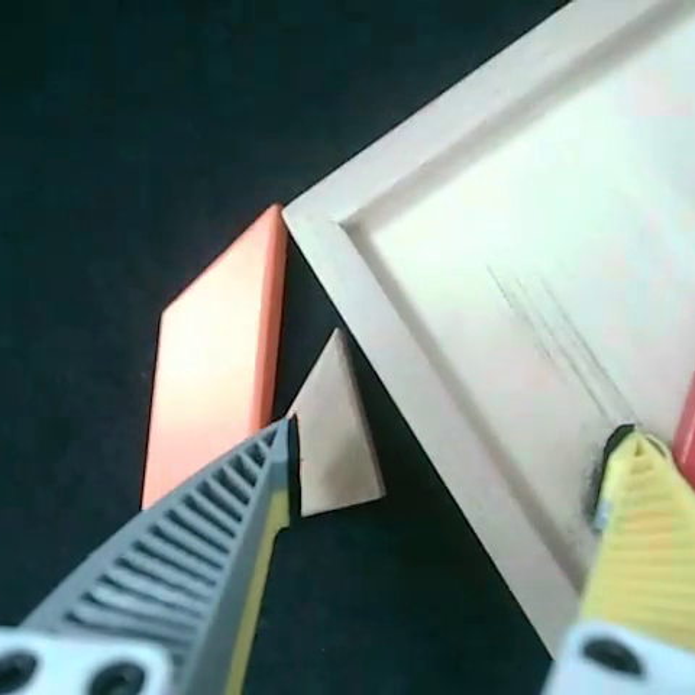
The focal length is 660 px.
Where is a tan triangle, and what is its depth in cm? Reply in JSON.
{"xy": [332, 436], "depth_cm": 12.9}
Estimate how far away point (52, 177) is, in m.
0.165
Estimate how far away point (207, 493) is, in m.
0.104
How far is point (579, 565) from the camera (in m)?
0.120
